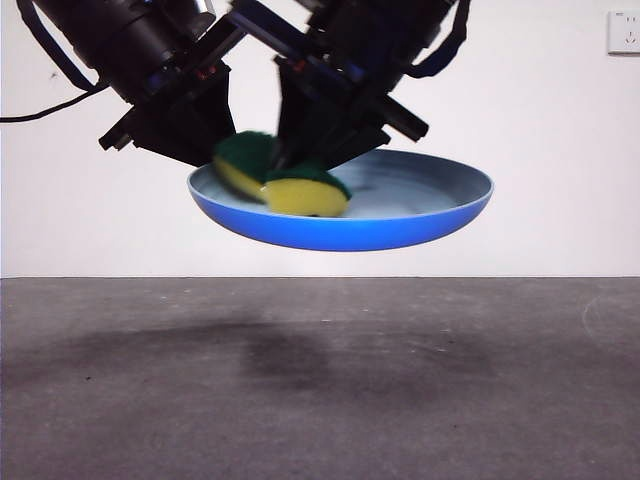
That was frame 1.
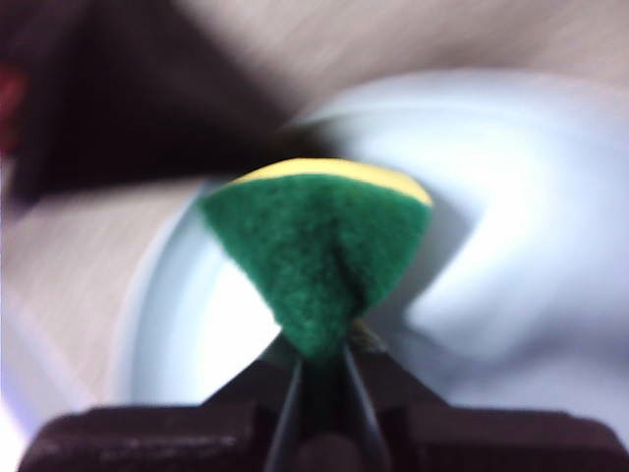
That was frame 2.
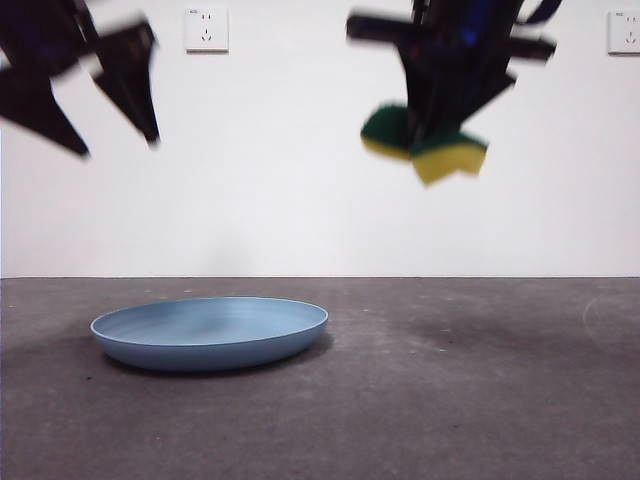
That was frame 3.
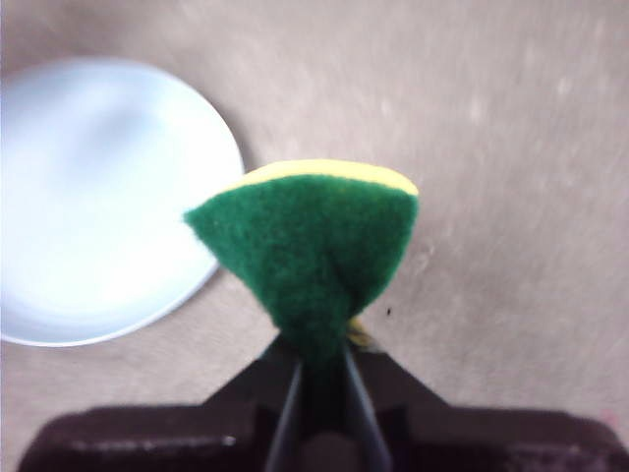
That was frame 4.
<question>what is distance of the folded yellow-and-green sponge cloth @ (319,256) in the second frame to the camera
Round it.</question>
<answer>Approximately 0.12 metres.</answer>
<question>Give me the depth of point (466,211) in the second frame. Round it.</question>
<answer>It's 0.20 metres away.</answer>
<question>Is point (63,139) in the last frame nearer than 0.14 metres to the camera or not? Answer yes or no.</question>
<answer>No.</answer>
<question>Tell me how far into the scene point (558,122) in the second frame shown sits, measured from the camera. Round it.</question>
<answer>It's roughly 0.19 metres from the lens.</answer>
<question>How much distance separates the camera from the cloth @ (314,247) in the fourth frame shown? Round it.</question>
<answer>Close to 0.10 metres.</answer>
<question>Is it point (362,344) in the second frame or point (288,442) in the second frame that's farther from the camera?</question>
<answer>Point (362,344) in the second frame is deeper.</answer>
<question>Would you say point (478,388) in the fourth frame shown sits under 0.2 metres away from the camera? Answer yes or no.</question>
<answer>No.</answer>
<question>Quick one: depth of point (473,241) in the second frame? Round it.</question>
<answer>Its depth is about 0.20 metres.</answer>
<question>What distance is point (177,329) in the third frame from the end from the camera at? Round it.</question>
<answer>It's roughly 0.22 metres from the lens.</answer>
